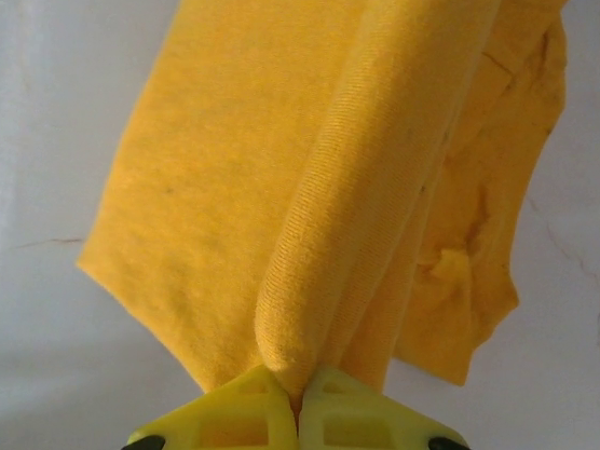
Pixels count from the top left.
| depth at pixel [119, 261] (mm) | 183 |
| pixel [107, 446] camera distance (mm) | 230 |
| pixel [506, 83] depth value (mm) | 270 |
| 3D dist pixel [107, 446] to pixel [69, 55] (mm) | 213 |
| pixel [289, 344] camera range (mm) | 83 |
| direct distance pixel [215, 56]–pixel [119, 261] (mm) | 101 |
